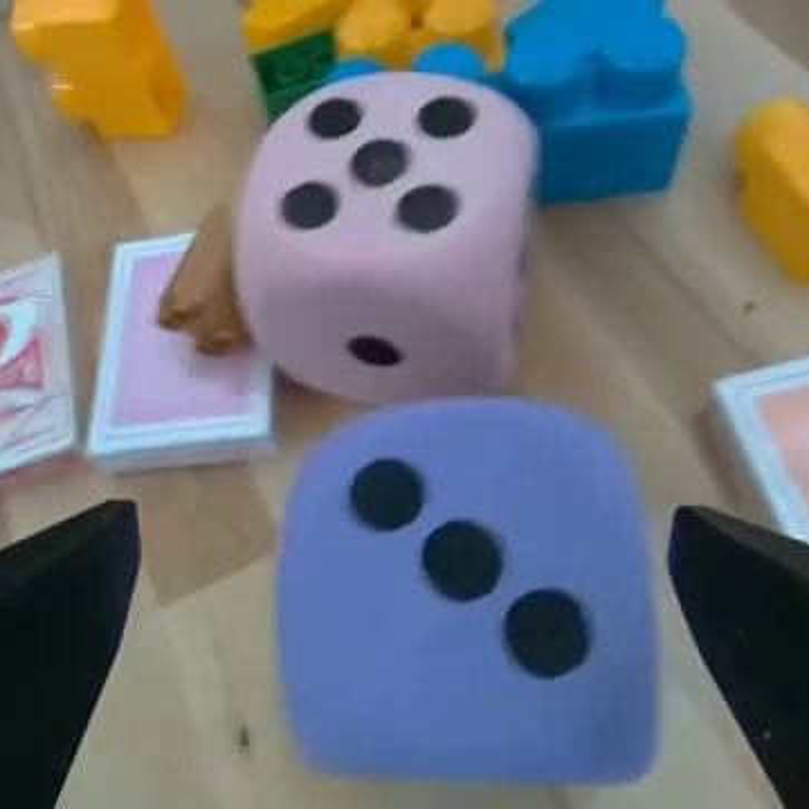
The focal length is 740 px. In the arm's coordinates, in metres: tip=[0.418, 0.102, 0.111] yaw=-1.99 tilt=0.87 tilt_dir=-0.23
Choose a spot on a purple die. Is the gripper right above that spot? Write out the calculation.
Purple die: pixel (464, 587)
Where the gripper would land: (442, 602)
Gap right in the image ≈ 0.004 m
Gap up in the image ≈ 0.003 m
Image right, in the arm's axes = (cos(yaw), sin(yaw)) = (cos(-1.99), sin(-1.99)) = (-0.407, -0.913)
Image up, in the arm's axes = (-sin(yaw), cos(yaw)) = (0.913, -0.407)
Move = gap right × image right + gap up × image up = 0.004 × (-0.407, -0.913) + 0.003 × (0.913, -0.407) = (0.001, -0.005) m
Goal = tip + move = (0.418, 0.102) + (0.001, -0.005) = (0.419, 0.097) m
Distance to move = √(0.001² + (-0.005)²) = 0.005 m
Lined up (within 0.02 m)? 0.005 < 0.02, so yes
